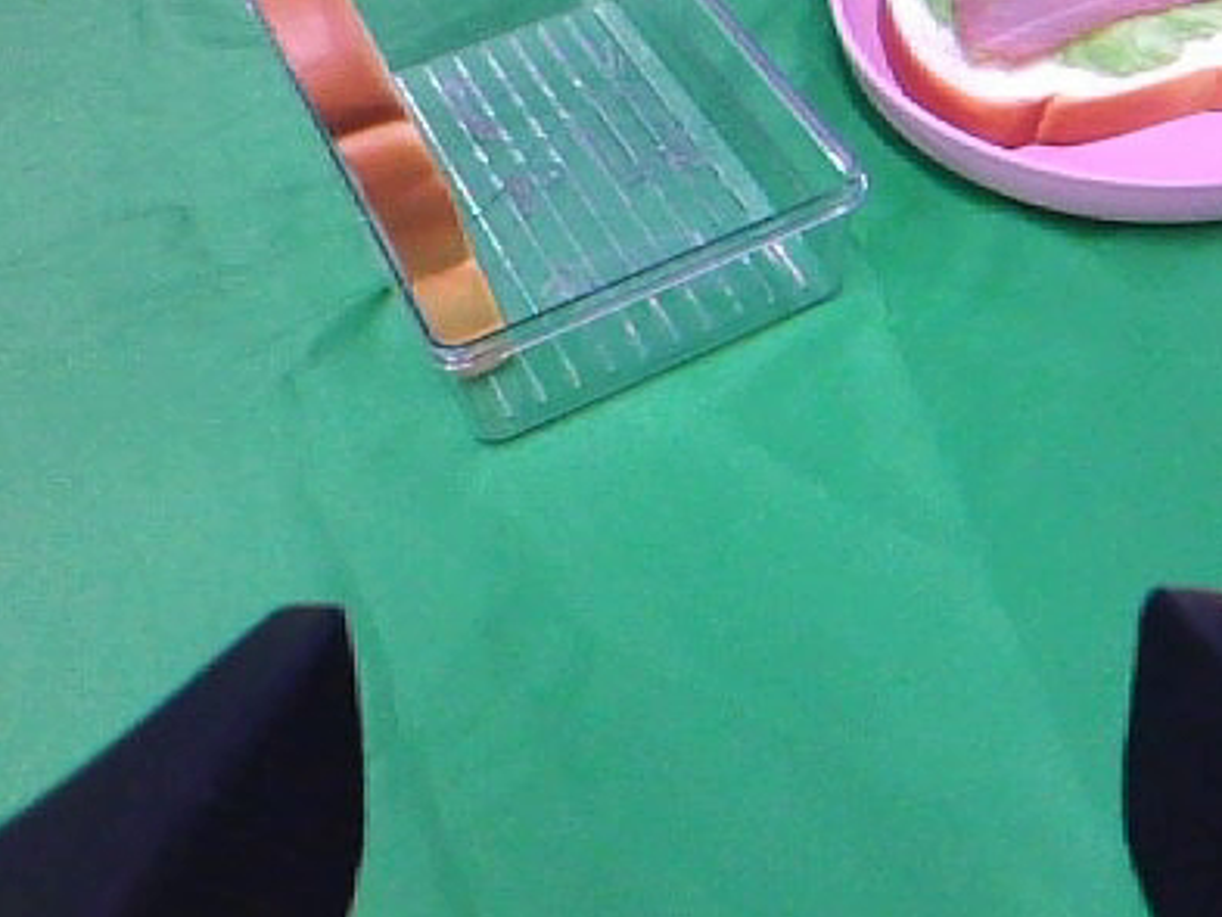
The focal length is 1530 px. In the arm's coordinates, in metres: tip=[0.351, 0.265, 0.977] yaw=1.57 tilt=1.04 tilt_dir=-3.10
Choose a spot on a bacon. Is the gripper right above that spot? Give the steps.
Bacon: pixel (1024, 10)
Where the gripper would land: below the image
Gap right in the image ~ 0.086 m
Gap up in the image ~ 0.336 m
Image right, in the arm's axes = (cos(yaw), sin(yaw)) = (cos(1.57), sin(1.57)) = (0.001, 1.000)
Image up, in the arm's axes = (-sin(yaw), cos(yaw)) = (-1.000, 0.001)
Move = gap right * image right + gap up * image up = 0.086 * (0.001, 1.000) + 0.336 * (-1.000, 0.001) = (-0.336, 0.086) m
Target = tip + move = (0.351, 0.265) + (-0.336, 0.086) = (0.015, 0.351) m
Length of the move = sqrt((-0.336)**2 + 0.086**2) = 0.347 m
Lined up (within 0.02 m)? 0.347 >= 0.02, so no
